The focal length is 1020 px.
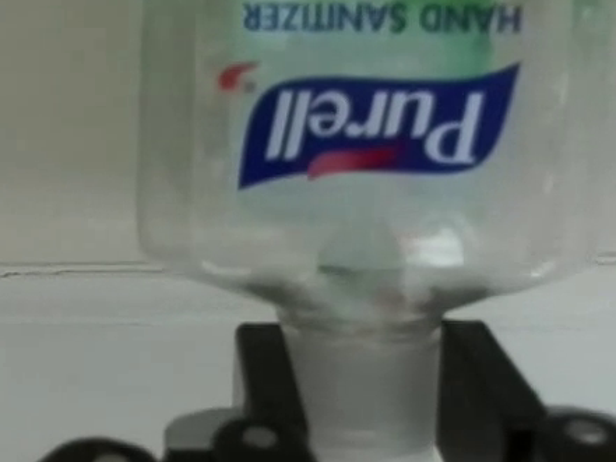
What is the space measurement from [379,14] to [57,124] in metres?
0.149

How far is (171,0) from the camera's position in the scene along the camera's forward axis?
13.4cm

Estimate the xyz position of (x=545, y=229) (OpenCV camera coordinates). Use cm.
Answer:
(3.0, 0.0, 13.8)

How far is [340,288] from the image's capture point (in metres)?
0.139

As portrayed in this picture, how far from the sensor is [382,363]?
148mm

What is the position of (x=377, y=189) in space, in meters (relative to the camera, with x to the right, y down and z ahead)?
(0.009, -0.005, 0.133)

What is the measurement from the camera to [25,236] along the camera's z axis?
0.260 m

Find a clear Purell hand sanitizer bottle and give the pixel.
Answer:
(376,39)

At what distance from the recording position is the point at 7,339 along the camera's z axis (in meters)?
0.269

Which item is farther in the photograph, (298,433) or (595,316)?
(595,316)

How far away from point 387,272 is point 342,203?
0.011 metres

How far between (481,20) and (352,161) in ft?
0.075

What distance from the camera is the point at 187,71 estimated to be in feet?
0.439

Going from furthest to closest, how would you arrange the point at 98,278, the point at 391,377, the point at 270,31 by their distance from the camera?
the point at 98,278 → the point at 391,377 → the point at 270,31

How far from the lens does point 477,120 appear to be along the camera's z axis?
0.433 feet

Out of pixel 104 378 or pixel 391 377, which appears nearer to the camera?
pixel 391 377

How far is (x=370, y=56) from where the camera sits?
0.421ft

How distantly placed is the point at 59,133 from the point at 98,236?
0.028 m
